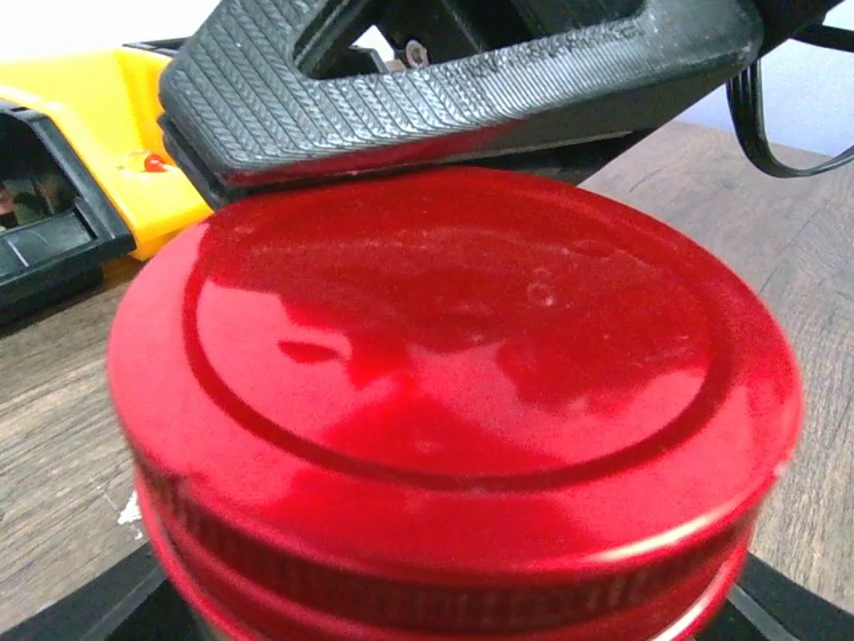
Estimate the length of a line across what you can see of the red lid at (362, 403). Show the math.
Actual size ≈ 6.2 cm
Edges: (116, 403), (799, 403)
Apparent size = 799 − 116 = 683 px
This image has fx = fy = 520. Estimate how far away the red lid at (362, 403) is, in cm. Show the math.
Distance from the camera = focal length × actual size ÷ apparent size = 520 × 6.2 ÷ 683 = 4.7 cm
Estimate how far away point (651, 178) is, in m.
0.370
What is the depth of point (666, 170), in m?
0.383
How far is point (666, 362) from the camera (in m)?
0.052
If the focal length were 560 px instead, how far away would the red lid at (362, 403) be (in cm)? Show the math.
Distance from the camera = focal length × actual size ÷ apparent size = 560 × 6.2 ÷ 683 = 5.1 cm
